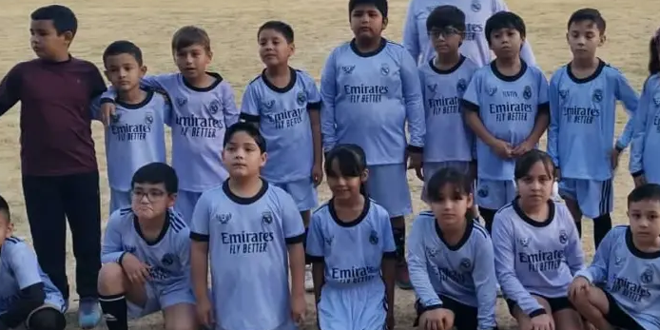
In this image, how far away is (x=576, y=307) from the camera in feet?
12.6

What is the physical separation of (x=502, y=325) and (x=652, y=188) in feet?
3.53

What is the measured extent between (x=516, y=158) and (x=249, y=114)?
1416mm

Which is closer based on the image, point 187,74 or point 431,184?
point 431,184

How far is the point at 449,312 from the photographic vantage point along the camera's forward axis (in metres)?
3.81

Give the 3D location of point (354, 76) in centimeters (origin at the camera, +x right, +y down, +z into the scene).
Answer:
(13, -47, 478)

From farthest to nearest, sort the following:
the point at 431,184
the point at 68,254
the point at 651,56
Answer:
1. the point at 68,254
2. the point at 651,56
3. the point at 431,184

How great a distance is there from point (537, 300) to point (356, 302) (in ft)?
2.71

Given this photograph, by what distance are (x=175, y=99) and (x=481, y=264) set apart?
6.20 feet

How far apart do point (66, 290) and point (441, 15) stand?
7.94 ft

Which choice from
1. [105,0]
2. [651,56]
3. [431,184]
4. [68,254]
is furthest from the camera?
[105,0]

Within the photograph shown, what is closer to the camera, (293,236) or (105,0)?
(293,236)

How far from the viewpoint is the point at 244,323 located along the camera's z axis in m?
3.99

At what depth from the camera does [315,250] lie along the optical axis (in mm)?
4170

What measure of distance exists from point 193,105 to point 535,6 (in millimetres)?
14511

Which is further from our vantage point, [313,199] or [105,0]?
[105,0]

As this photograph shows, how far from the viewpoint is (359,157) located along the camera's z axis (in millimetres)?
3928

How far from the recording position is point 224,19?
18101 millimetres

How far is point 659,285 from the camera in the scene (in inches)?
146

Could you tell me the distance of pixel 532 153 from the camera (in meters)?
3.93

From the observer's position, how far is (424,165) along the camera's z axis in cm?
499

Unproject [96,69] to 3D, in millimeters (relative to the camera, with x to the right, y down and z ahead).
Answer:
(-1216, -497, 4853)

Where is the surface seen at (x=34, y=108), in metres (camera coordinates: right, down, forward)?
(-1.45, -0.28, 4.61)
